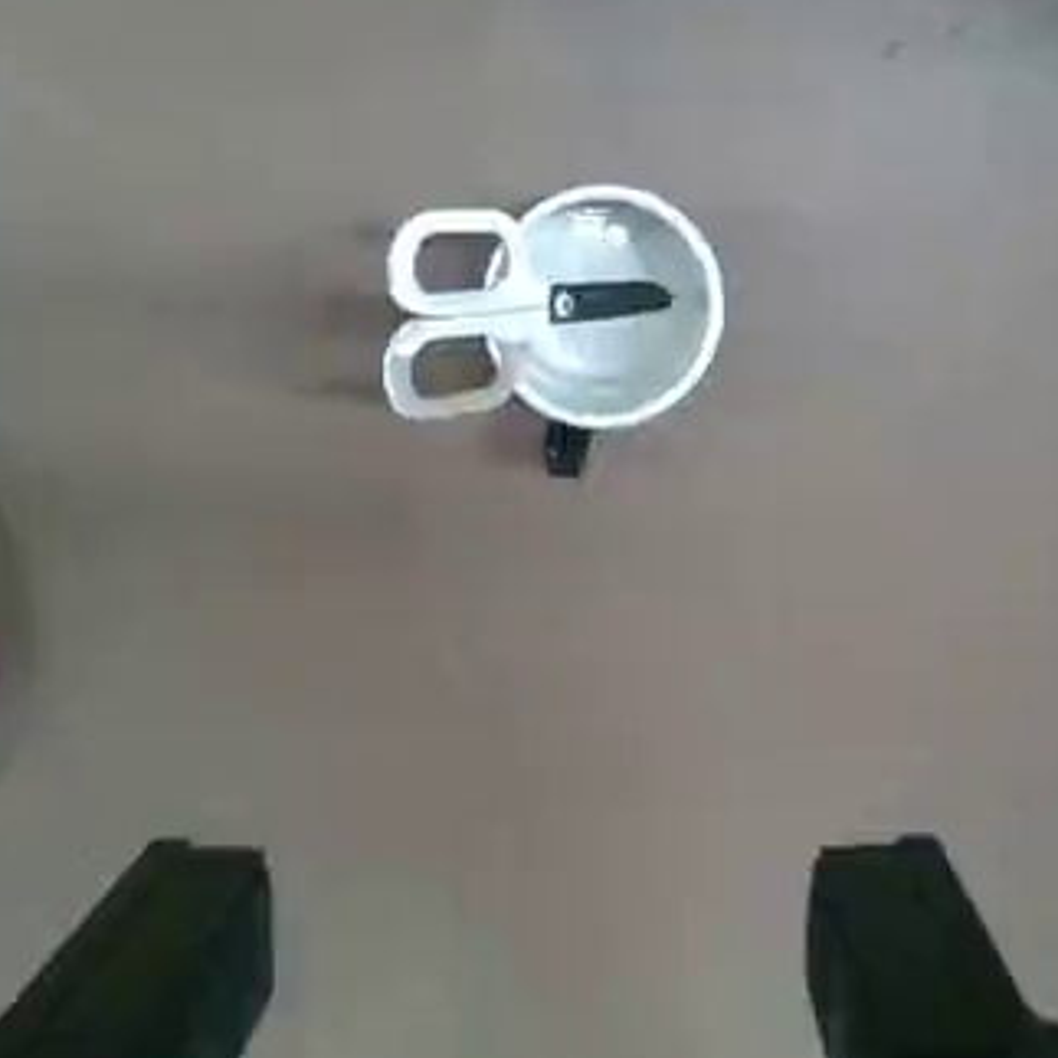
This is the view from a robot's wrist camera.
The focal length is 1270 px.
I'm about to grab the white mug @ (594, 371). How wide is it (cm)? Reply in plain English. A grasp on the white mug @ (594, 371) requires a jaw opening of about 9.2 cm.
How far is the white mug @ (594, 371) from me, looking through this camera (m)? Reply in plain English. The z-distance from the camera to the white mug @ (594, 371) is 0.534 m.
